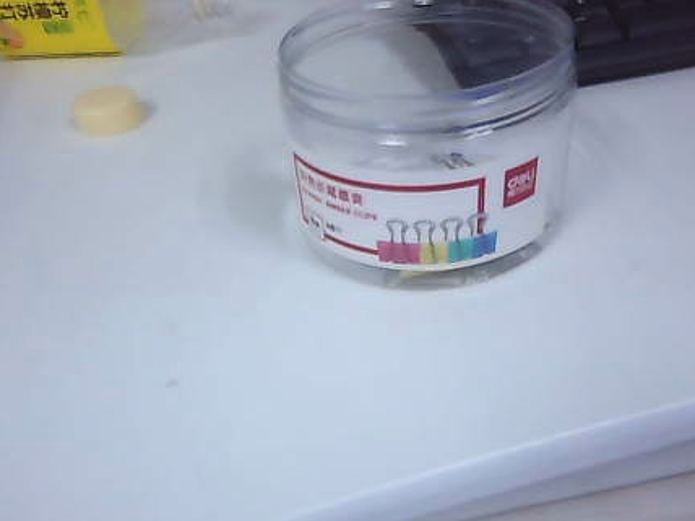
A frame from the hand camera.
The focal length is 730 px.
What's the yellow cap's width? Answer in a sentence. The yellow cap is roughly 40 millimetres across.
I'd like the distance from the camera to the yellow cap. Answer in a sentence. From the lens, the yellow cap is about 368 millimetres away.
